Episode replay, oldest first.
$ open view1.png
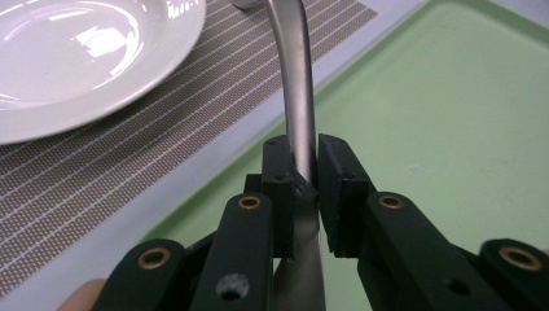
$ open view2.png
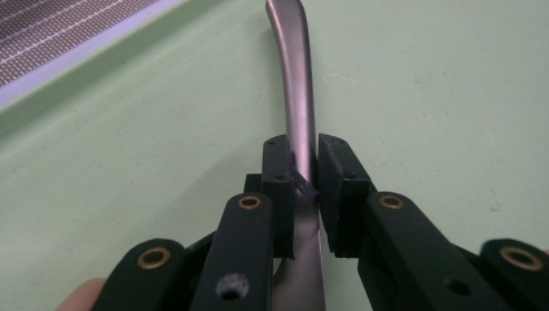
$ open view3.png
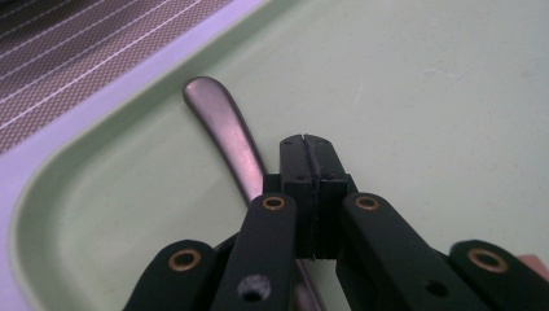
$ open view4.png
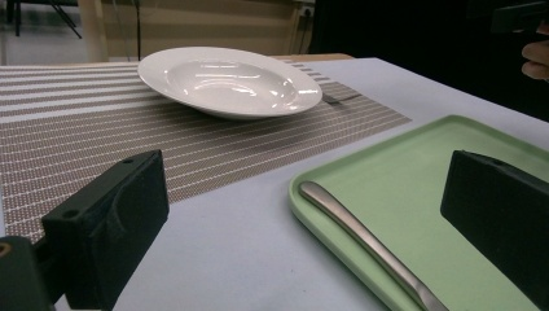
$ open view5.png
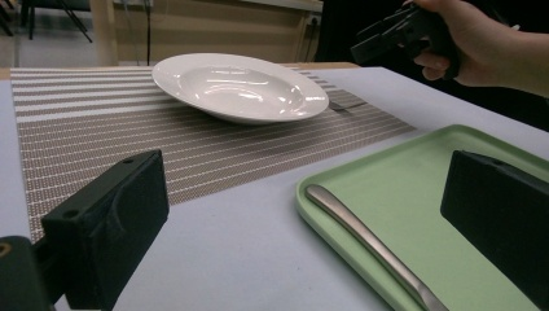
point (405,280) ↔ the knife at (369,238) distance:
3.4 centimetres.
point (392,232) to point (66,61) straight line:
269.3 centimetres.
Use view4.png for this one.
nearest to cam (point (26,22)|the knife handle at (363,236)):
The knife handle at (363,236).
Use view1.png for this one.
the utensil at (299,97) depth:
10.0 centimetres.
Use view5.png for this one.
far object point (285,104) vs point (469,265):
Point (285,104).
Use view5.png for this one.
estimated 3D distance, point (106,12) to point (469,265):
163.8 centimetres.
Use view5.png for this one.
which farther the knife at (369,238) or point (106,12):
Point (106,12).
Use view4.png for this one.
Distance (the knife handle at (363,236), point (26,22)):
368.5 centimetres.
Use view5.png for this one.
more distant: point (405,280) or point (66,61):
Point (66,61).
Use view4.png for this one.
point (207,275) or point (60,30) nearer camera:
Point (207,275).
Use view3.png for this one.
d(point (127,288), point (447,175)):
12.9 centimetres.
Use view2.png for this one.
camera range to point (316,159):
10.3 centimetres.
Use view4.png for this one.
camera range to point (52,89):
29.9 centimetres.
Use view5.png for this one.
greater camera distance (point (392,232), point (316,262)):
Point (392,232).
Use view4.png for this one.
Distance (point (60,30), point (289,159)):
336.0 centimetres.
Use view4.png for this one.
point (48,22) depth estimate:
278.2 centimetres.
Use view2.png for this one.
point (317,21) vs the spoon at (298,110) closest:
The spoon at (298,110).
